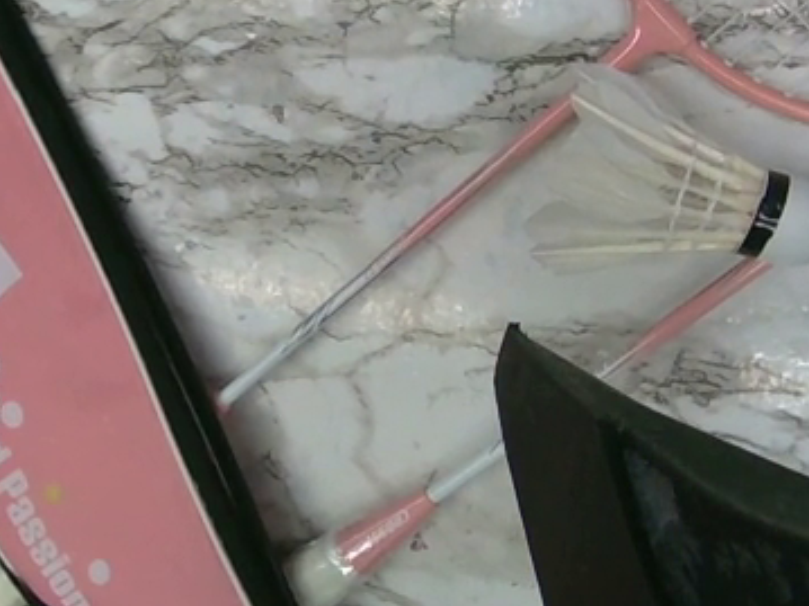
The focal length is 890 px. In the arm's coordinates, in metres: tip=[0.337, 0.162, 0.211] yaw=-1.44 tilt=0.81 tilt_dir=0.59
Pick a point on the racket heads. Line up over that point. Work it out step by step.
Racket heads: at (656, 37)
Going straight down, the gripper lands at: (488, 209)
Error right in the picture ≈ 0.054 m
Error up in the picture ≈ 0.059 m
Picture right, in the arm's axes = (cos(yaw), sin(yaw)) = (cos(-1.44), sin(-1.44)) = (0.130, -0.991)
Picture up, in the arm's axes = (-sin(yaw), cos(yaw)) = (0.991, 0.130)
Move = error right × picture right + error up × picture up = 0.054 × (0.130, -0.991) + 0.059 × (0.991, 0.130) = (0.065, -0.046) m
Target = tip + move = (0.337, 0.162) + (0.065, -0.046) = (0.402, 0.116) m
Length of the move = √(0.065² + (-0.046)²) = 0.080 m
Lined up to begin with (within 0.02 m)? 0.080 ≥ 0.02, so no
